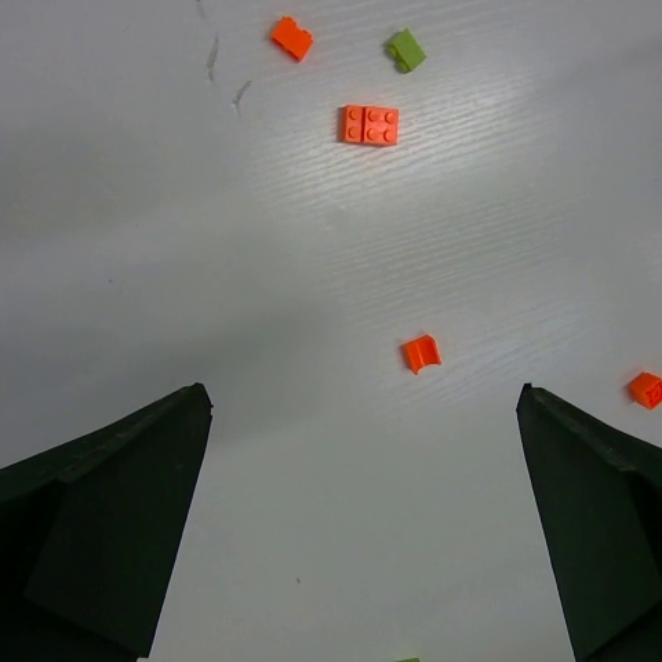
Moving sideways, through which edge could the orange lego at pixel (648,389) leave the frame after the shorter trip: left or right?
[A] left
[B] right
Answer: B
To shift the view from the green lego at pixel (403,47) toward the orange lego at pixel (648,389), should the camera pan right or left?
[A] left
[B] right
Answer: B
